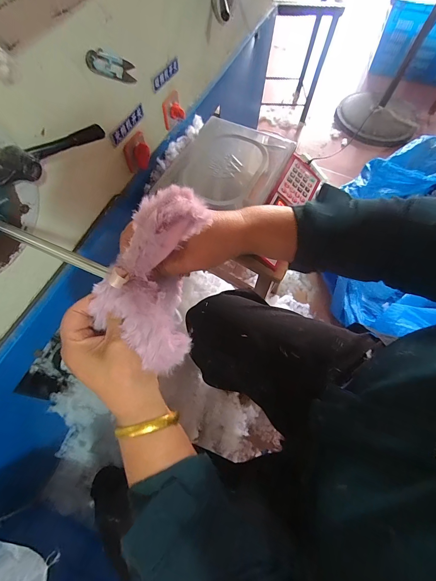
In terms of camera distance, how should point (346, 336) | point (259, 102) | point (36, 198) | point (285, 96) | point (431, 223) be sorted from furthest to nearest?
point (285, 96)
point (259, 102)
point (346, 336)
point (36, 198)
point (431, 223)

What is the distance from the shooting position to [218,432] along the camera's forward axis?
85.2 centimetres

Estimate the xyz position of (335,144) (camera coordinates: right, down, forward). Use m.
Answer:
(0.616, -0.768, 1.503)

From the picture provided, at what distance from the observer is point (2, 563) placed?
0.39 m

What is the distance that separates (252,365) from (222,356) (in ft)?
0.19

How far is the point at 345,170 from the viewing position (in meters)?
1.38

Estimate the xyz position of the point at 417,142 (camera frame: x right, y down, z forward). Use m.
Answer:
(0.894, -0.663, 1.285)

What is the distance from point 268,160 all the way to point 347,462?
2.083ft

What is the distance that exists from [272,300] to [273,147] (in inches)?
20.16

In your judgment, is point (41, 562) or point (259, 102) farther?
point (259, 102)

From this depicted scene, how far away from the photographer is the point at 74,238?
511mm

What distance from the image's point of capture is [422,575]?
0.464 feet

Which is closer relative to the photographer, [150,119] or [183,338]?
[183,338]

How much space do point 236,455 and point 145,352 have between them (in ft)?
2.49

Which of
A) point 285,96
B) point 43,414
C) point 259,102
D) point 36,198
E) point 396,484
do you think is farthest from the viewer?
point 285,96

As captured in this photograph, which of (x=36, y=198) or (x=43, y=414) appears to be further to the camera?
(x=43, y=414)

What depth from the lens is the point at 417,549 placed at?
5.81 inches

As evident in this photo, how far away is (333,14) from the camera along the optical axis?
1128mm

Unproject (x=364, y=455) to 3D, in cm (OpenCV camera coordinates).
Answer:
(10.5, 11.8, 20.6)

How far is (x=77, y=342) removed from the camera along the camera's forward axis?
0.26m

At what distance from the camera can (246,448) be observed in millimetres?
874

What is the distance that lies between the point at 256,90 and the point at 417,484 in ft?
5.21

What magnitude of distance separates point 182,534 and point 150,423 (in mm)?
83
